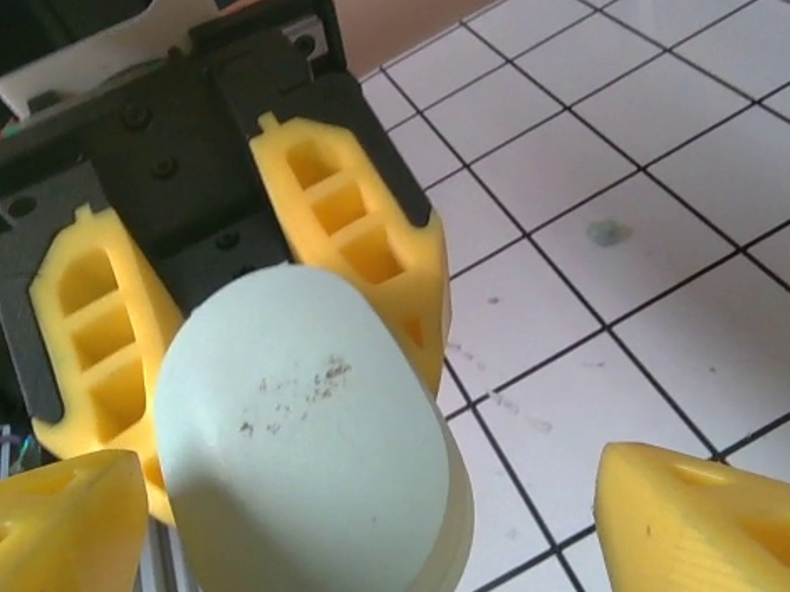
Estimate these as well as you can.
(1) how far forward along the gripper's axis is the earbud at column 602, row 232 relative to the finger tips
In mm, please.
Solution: about 358 mm
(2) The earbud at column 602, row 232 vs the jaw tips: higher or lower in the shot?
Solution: higher
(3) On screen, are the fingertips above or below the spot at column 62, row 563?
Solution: above
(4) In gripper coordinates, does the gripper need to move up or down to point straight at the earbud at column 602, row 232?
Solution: down
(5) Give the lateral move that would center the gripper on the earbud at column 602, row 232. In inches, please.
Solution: right: 6.8 in
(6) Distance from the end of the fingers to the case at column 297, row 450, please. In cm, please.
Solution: about 1.2 cm
